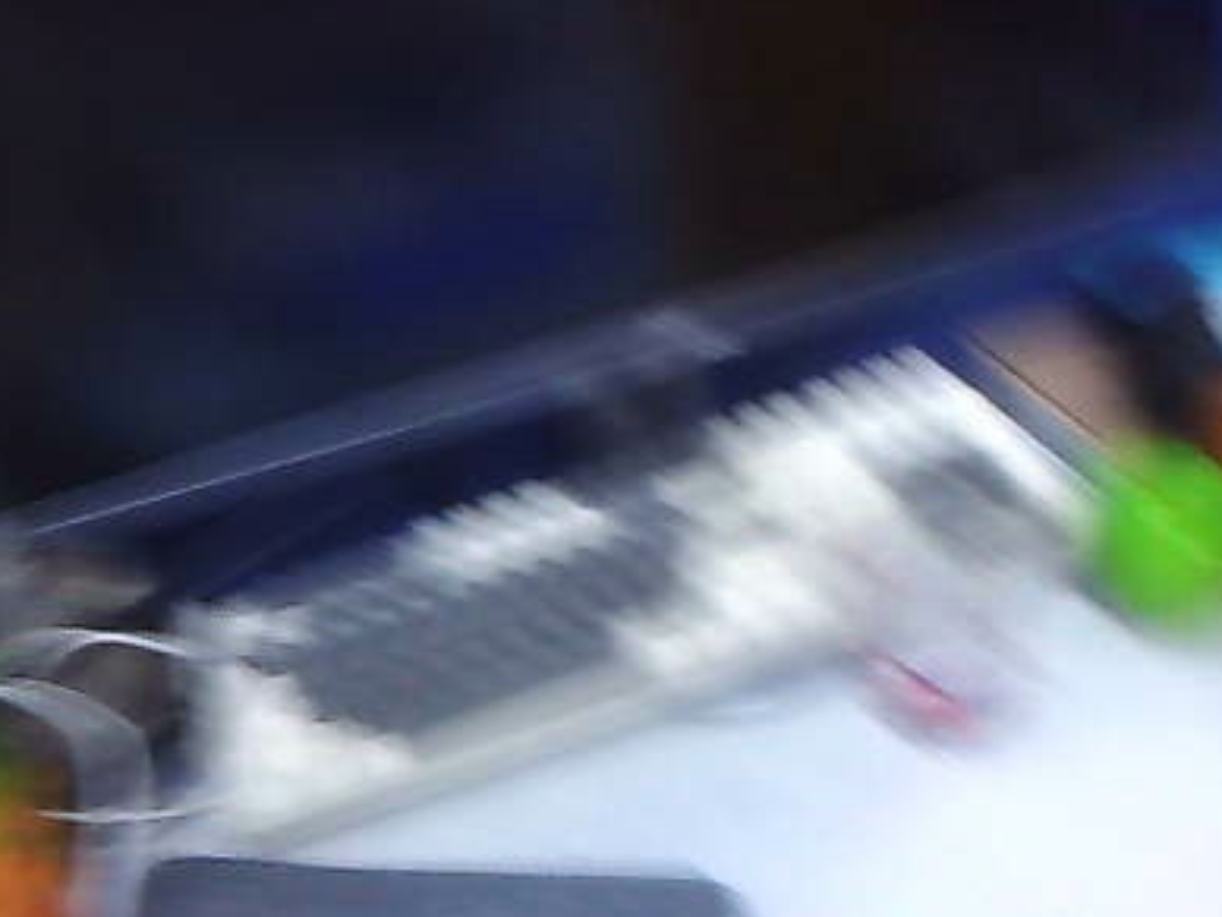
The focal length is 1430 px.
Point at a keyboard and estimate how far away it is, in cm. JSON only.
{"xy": [549, 612], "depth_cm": 70.5}
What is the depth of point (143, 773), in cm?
65.8
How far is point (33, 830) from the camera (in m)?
0.562
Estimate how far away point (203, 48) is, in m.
0.519
